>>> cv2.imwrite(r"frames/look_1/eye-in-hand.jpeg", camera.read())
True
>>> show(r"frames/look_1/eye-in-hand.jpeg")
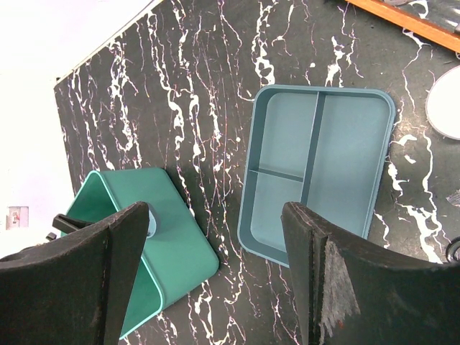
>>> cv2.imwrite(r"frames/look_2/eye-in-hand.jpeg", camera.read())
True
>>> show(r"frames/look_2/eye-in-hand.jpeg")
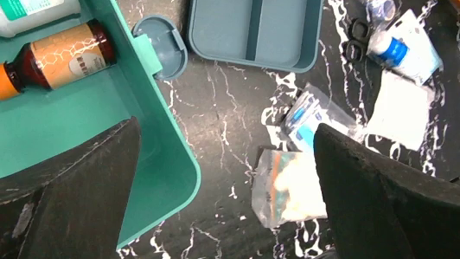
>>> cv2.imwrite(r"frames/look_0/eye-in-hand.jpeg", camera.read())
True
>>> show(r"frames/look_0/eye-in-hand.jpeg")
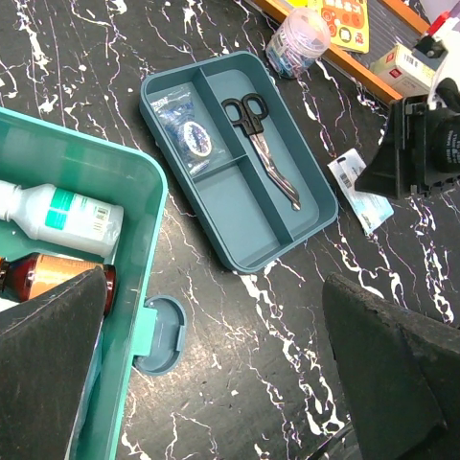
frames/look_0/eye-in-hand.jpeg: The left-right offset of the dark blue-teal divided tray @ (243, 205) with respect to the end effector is 2.8 cm to the right.
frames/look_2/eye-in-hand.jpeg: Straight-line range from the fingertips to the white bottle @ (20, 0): 21.2 cm.
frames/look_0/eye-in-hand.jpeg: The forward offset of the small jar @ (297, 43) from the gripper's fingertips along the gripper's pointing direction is 35.8 cm.
